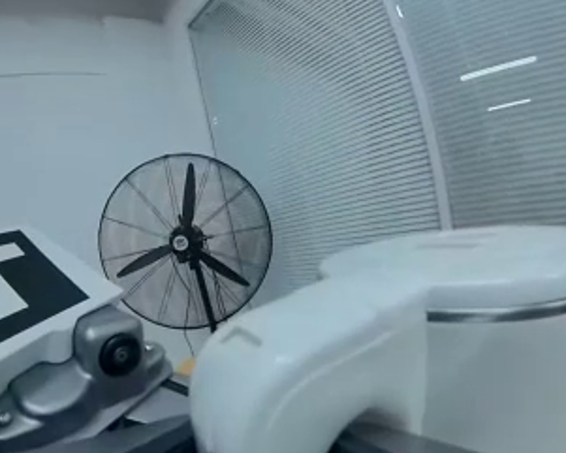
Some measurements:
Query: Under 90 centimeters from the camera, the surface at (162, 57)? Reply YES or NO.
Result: NO
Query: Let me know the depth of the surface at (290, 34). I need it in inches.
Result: about 43.2 inches
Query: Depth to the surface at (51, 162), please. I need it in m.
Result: about 1.099 meters
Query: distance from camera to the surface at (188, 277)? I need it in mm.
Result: about 1195 millimeters
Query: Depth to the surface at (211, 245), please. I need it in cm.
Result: about 120.2 centimeters
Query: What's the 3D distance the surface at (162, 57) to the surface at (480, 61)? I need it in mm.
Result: about 1675 millimeters
